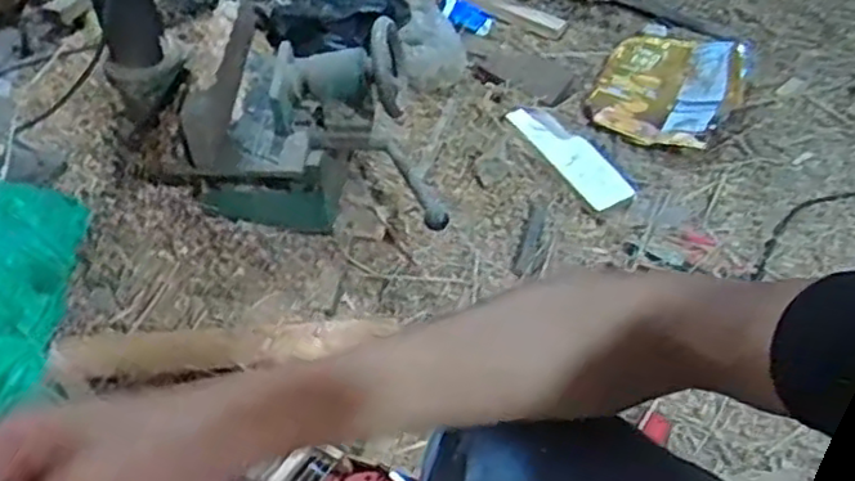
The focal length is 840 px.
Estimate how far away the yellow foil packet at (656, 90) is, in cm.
135.9
